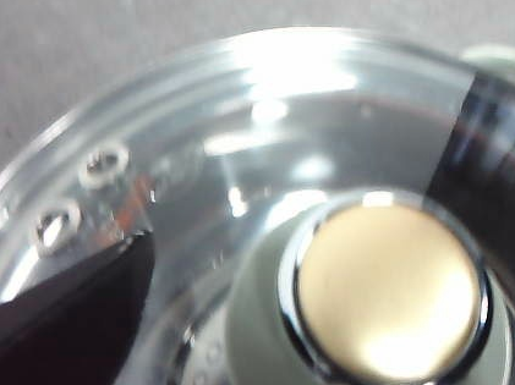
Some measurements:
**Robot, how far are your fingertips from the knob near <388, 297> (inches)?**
0.7 inches

